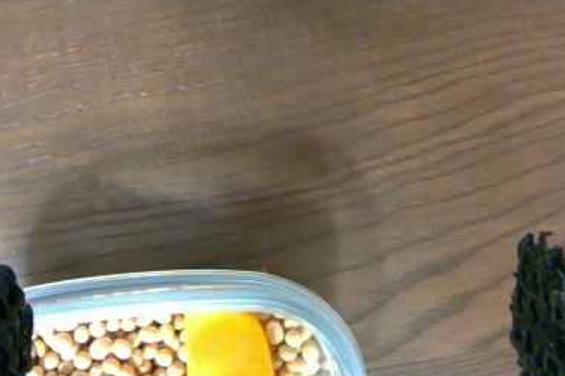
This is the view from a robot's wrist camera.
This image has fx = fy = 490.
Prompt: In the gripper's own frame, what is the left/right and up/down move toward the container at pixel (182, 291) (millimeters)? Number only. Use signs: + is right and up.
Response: -25, -43

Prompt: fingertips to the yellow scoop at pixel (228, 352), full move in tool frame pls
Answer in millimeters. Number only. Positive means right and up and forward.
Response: -10, -68, 48

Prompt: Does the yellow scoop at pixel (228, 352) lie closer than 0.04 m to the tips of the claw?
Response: no

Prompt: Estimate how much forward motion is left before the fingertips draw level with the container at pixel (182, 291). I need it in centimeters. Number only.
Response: 5.1

